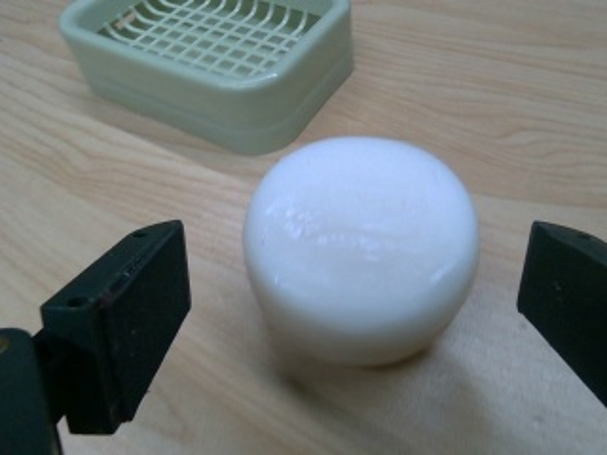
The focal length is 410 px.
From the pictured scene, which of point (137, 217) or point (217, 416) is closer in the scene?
point (217, 416)

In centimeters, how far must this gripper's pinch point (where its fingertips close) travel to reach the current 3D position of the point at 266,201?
2.7

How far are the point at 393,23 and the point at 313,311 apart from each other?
0.607 ft

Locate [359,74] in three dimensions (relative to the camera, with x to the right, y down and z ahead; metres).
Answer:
(0.027, -0.074, 0.199)

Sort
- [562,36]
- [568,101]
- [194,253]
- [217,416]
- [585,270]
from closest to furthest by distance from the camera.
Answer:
1. [585,270]
2. [217,416]
3. [194,253]
4. [568,101]
5. [562,36]

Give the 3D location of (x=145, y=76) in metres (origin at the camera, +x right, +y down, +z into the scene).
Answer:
(-0.065, -0.062, 0.171)

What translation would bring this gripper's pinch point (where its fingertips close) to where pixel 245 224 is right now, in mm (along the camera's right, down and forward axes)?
(-29, -7, 4)

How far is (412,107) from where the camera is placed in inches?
7.20

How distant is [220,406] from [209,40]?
163mm

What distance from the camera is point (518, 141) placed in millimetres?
165

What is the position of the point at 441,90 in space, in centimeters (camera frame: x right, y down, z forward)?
(6.4, -6.4, 18.8)

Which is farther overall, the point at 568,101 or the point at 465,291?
the point at 568,101

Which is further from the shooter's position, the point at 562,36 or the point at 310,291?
the point at 562,36

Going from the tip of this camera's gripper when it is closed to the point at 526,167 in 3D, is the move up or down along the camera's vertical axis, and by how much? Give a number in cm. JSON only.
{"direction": "up", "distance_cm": 3.0}

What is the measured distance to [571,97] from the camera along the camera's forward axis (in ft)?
0.580

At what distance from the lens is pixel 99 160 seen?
0.182 metres

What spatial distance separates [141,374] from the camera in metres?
0.074

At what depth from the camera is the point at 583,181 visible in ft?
0.498

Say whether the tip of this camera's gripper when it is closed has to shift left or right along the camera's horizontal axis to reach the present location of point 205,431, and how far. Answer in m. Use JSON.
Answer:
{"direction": "left", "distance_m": 0.041}

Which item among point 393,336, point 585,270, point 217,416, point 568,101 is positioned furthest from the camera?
point 568,101

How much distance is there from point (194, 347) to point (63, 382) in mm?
70

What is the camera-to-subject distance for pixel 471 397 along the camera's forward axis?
11.5 centimetres

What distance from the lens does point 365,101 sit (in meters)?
0.188

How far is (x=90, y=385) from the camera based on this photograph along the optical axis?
0.065 meters

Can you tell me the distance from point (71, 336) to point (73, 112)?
0.174 meters

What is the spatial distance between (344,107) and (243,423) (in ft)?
0.444

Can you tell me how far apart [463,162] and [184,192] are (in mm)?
113
